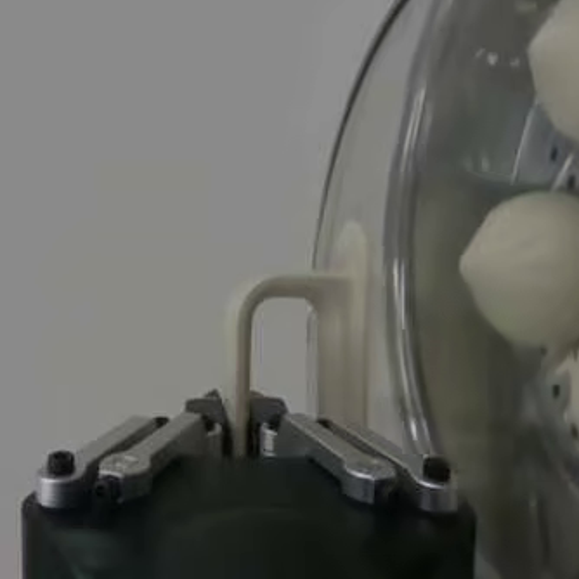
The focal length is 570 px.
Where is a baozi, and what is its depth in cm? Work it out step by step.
Position in the image: (539, 269)
Edges: (518, 344), (550, 191)
Span in pixels = √((550 − 518)² + (344 − 191)²) = 156 px
Real span ≈ 7.1 cm
Distance = focal length × real span ÷ span in pixels = 570 × 7.1 ÷ 156 = 25.9 cm
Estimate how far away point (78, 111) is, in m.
0.538
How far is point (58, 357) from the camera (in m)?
0.524
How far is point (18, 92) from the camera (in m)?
0.533
